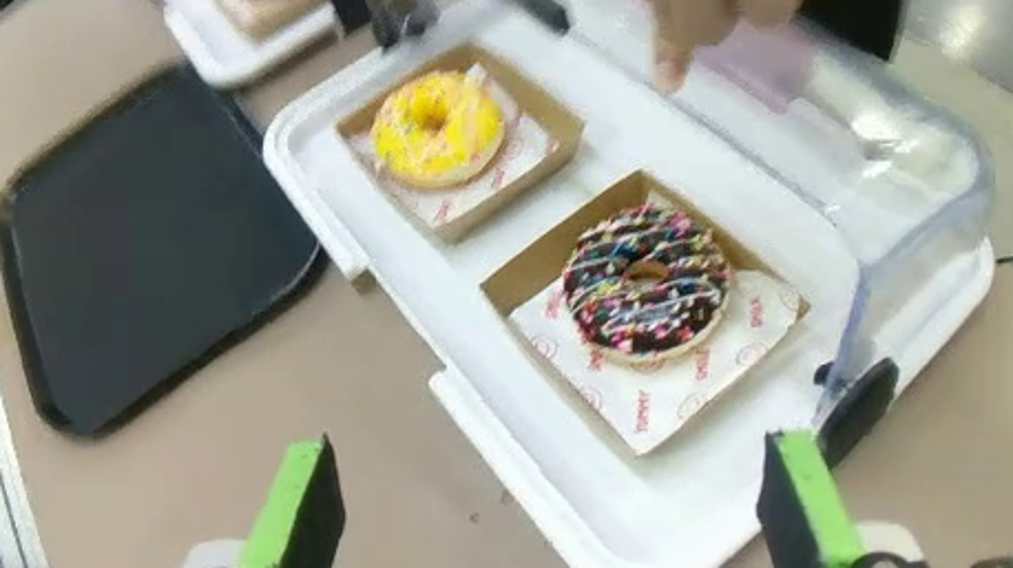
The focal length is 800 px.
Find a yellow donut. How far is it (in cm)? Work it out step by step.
Pixel: (436, 133)
Edge pixels: (384, 167), (489, 97)
Apparent size = sqrt((489 - 384)**2 + (167 - 97)**2) = 126 px
True size ~ 8.8 cm
Depth = focal length * true size / apparent size = 800 * 8.8 / 126 = 55.9 cm
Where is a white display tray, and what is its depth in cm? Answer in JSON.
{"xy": [642, 529], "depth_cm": 38.0}
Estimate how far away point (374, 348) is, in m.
0.486
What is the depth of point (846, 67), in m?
0.324
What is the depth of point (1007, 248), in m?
1.265
